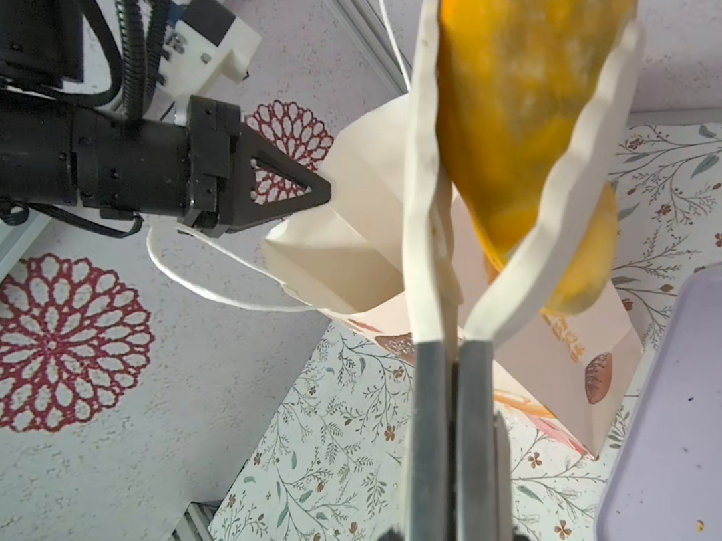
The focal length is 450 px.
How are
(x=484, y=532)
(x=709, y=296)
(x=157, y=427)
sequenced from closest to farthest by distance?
(x=484, y=532) < (x=709, y=296) < (x=157, y=427)

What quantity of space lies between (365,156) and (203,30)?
5.29 inches

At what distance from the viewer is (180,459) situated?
0.73 m

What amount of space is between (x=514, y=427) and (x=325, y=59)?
59.9 centimetres

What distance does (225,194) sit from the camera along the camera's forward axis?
0.33m

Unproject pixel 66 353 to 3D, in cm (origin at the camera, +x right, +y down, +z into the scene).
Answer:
(-35.4, 10.1, 64.2)

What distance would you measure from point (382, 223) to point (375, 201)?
0.065 ft

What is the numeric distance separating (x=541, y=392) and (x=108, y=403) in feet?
1.96

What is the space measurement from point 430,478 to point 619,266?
0.45 meters

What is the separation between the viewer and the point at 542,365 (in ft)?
0.96

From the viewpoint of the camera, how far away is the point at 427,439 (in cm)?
8.2

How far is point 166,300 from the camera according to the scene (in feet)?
2.27

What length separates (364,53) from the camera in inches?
31.03

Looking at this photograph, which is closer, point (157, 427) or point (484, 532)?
point (484, 532)

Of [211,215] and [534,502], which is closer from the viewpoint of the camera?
[211,215]

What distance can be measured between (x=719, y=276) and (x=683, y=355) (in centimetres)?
8.0

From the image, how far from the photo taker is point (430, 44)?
0.12 m

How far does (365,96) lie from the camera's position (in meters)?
0.80

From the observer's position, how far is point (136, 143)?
310 millimetres

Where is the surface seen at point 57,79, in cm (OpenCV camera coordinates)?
(-16.3, -9.8, 30.0)

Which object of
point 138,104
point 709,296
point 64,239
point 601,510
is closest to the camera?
point 138,104

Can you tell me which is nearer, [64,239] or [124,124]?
[124,124]

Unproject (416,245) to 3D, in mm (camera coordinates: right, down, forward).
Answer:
(15, -5, 110)
